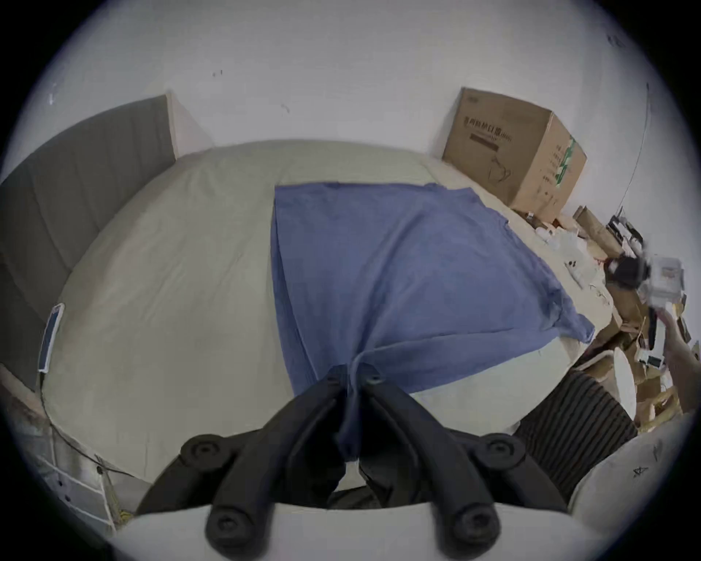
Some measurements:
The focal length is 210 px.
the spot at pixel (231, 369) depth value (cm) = 17
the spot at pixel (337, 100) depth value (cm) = 75
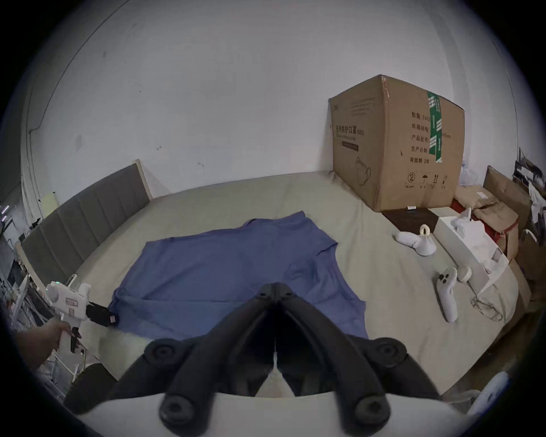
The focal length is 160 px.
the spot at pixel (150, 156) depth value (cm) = 100
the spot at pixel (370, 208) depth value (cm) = 56
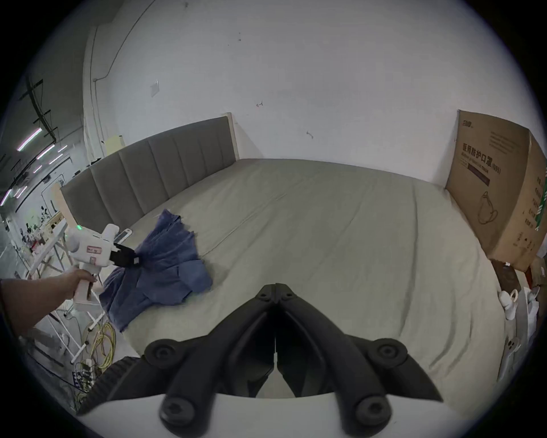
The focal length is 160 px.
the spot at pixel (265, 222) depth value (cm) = 50
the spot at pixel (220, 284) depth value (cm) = 33
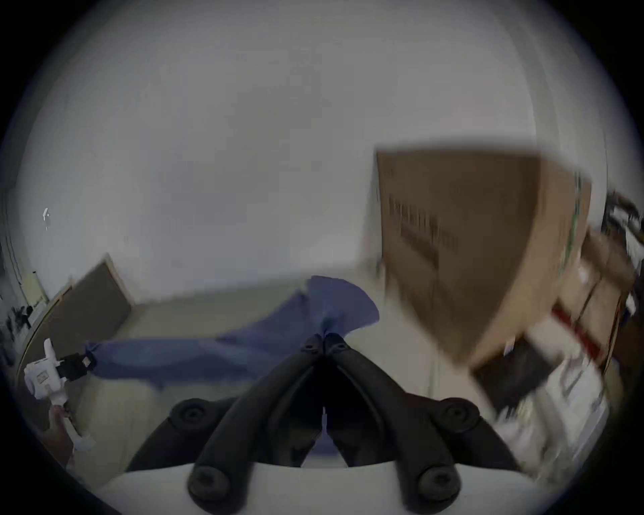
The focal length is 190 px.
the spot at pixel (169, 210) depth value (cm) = 63
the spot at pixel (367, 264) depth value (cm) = 80
